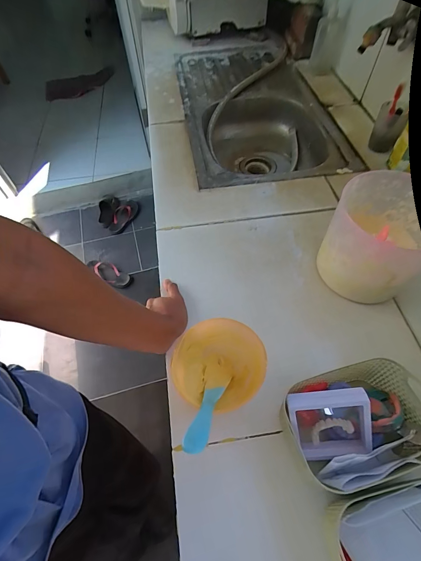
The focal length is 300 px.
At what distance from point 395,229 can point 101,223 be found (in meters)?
1.522

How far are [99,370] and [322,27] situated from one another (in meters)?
1.494

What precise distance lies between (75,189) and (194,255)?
146.0 centimetres

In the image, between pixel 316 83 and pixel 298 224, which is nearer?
pixel 298 224

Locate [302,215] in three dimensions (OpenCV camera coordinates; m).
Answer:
(0.190, -0.134, 0.628)

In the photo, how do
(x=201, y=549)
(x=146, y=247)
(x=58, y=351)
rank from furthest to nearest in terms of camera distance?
1. (x=146, y=247)
2. (x=58, y=351)
3. (x=201, y=549)

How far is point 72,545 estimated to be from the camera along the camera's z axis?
443 millimetres

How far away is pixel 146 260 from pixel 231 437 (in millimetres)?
1251

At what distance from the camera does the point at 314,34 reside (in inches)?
37.12

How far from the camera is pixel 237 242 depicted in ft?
1.936

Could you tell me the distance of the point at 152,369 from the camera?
4.527 feet

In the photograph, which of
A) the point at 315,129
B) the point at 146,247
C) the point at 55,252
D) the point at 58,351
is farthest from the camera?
the point at 146,247

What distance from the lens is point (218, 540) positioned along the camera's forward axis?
0.347 metres

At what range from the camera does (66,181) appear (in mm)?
1757

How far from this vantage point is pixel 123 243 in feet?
5.425

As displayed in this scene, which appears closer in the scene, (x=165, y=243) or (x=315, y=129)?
(x=165, y=243)

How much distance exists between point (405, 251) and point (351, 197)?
15.1cm

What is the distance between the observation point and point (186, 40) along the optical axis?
104.7 cm

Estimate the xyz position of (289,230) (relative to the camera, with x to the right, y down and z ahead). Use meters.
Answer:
(0.159, -0.101, 0.605)

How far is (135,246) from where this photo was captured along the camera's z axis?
64.28 inches

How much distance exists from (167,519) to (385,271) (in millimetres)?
996

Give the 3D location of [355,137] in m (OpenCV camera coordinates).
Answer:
(0.363, -0.360, 0.764)

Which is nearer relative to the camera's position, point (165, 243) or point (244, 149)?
point (165, 243)
